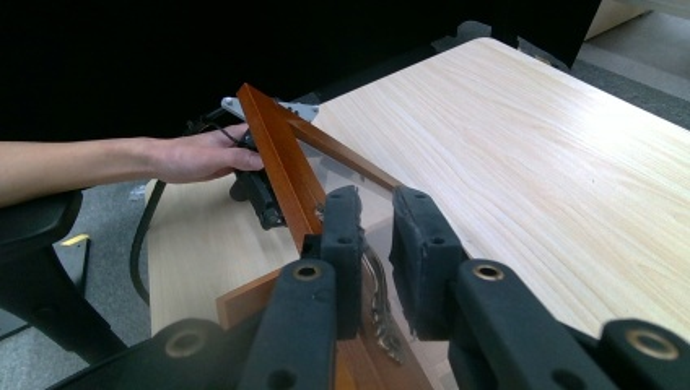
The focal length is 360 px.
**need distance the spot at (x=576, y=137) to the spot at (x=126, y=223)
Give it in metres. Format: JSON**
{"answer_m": 1.59}

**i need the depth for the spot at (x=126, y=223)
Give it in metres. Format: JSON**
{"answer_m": 1.46}

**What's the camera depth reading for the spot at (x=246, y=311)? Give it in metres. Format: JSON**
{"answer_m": 0.29}

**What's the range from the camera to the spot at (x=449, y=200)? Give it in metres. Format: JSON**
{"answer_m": 0.39}

